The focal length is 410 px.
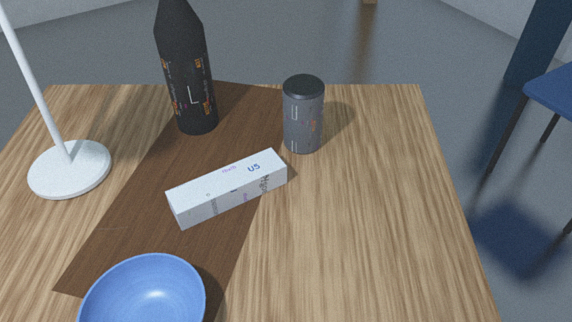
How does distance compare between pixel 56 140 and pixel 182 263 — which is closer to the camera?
pixel 182 263

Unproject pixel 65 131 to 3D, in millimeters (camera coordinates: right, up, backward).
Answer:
(-402, 53, -752)

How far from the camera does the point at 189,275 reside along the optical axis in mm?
507

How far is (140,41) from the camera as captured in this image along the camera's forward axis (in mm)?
2720

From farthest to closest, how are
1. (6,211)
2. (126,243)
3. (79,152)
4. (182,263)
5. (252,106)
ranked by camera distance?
(252,106)
(79,152)
(6,211)
(126,243)
(182,263)

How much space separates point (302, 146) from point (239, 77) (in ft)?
5.97

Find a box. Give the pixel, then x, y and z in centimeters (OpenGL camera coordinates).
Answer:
(226, 188), at (-8.6, -3.9, -59.7)

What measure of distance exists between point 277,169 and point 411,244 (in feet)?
0.72

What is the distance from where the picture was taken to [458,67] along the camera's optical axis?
2.46 metres

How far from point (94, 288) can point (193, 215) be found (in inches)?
6.11

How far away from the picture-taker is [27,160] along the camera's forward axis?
0.70 meters

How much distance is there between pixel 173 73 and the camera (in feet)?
2.13

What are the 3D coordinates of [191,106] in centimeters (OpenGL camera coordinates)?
(-15.8, 9.1, -69.2)

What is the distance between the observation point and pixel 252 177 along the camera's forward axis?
0.61 m

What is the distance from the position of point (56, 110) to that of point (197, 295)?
1.708 feet

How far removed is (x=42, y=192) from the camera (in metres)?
0.63

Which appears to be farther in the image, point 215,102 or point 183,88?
point 215,102

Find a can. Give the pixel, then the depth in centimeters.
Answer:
(303, 113), 63.4 centimeters

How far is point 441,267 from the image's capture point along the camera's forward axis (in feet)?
1.80
